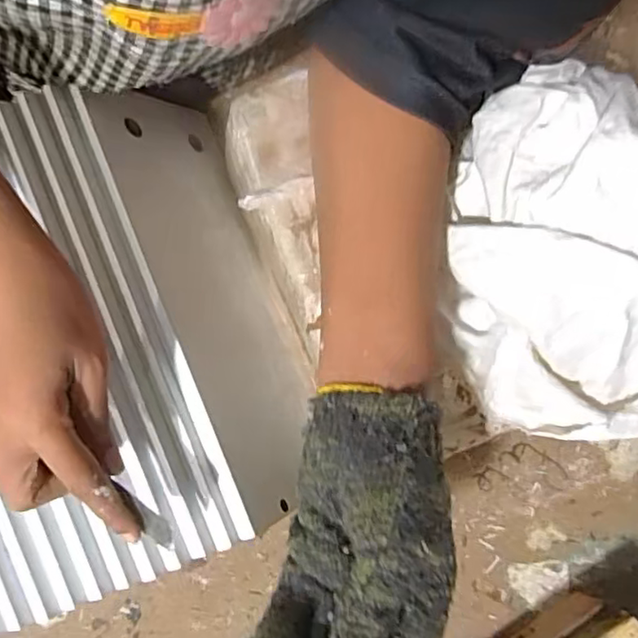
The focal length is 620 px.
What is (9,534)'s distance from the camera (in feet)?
1.074

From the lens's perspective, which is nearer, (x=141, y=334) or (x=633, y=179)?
(x=633, y=179)

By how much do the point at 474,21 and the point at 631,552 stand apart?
14.78 inches

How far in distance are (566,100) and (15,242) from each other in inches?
11.21

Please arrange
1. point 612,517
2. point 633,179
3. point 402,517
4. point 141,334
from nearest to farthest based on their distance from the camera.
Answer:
point 402,517 < point 633,179 < point 141,334 < point 612,517

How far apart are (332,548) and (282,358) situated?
177 mm

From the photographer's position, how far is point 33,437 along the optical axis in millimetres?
262

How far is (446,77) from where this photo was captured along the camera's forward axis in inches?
13.10

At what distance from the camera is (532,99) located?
0.353 meters

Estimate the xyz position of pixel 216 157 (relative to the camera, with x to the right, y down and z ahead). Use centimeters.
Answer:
(-7.9, -11.6, 47.2)

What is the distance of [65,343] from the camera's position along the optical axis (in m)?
0.272

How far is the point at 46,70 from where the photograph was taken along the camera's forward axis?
1.217 ft

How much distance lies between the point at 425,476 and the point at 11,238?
213 millimetres

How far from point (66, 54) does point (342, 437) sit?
26.2 centimetres

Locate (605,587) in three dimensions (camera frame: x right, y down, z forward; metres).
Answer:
(0.205, 0.197, 0.448)

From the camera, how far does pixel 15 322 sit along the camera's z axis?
0.861 feet

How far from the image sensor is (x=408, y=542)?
0.843ft

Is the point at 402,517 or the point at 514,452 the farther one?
the point at 514,452

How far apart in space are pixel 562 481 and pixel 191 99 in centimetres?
39.6

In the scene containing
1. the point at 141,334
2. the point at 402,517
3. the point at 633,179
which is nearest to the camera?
the point at 402,517

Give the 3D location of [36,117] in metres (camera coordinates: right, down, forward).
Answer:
(-0.169, -0.117, 0.369)

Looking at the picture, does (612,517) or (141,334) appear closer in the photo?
(141,334)

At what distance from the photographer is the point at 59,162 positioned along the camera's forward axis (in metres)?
0.371
